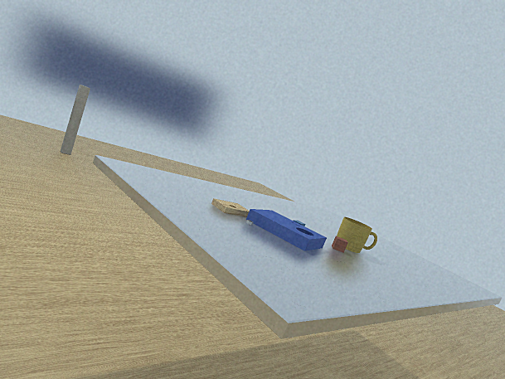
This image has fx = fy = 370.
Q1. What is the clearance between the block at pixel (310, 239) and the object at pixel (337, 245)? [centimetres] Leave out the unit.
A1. 6.0

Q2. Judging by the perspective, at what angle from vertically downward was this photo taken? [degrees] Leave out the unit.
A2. 82

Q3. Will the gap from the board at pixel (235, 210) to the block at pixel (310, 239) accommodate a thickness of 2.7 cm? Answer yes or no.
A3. No.

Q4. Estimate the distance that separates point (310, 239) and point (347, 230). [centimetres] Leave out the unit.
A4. 25.8

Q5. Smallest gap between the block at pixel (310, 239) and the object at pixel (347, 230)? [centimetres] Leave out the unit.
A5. 14.0

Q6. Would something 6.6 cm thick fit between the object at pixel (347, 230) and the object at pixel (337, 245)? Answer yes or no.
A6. No.

